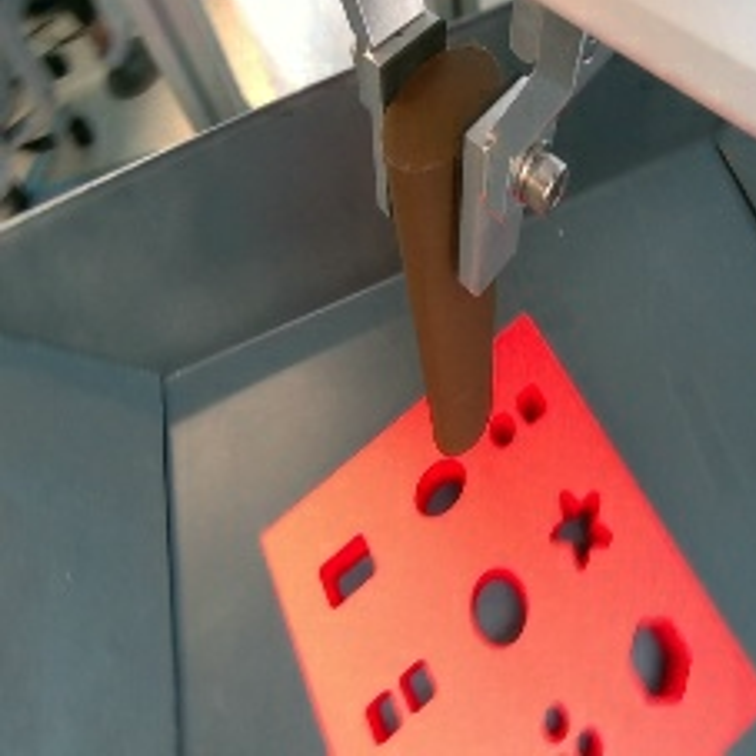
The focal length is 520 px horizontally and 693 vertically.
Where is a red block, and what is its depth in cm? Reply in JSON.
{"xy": [507, 594], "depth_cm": 36.6}
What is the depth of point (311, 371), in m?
0.45
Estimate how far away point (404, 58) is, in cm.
12.9
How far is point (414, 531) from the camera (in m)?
0.35
